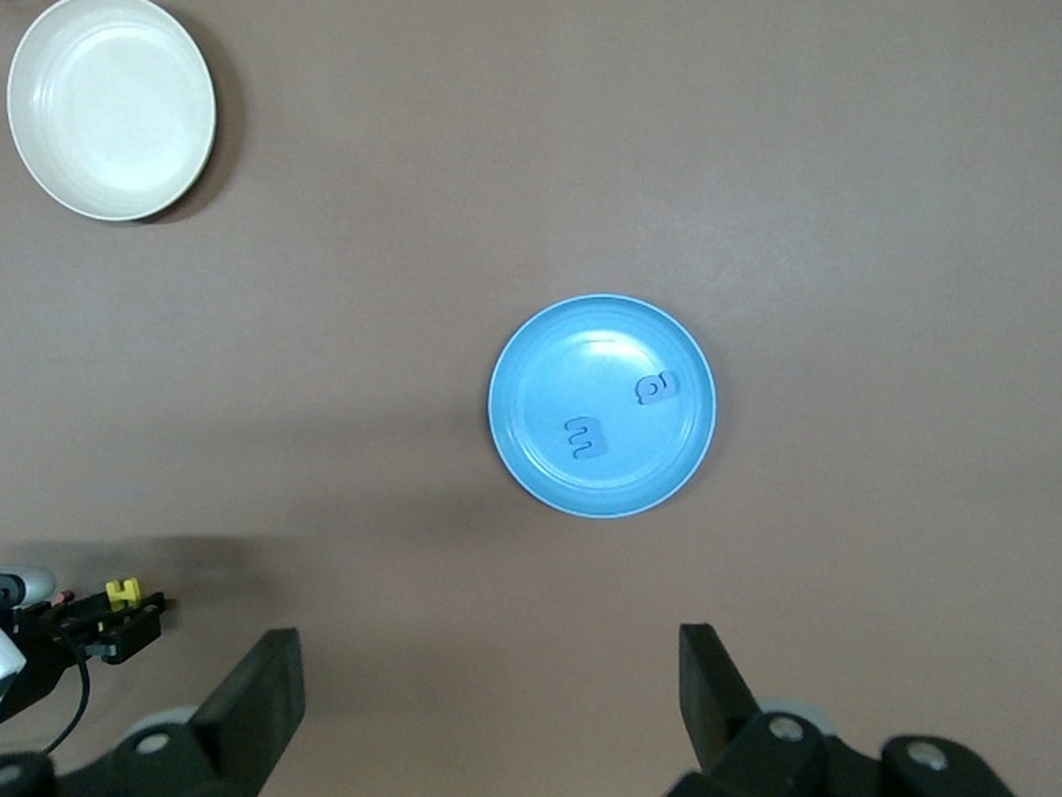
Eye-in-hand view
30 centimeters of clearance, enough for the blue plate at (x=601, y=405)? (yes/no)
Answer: yes
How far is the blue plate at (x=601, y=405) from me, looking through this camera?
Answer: roughly 57.8 centimeters
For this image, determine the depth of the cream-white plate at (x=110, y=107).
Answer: roughly 59.4 centimeters
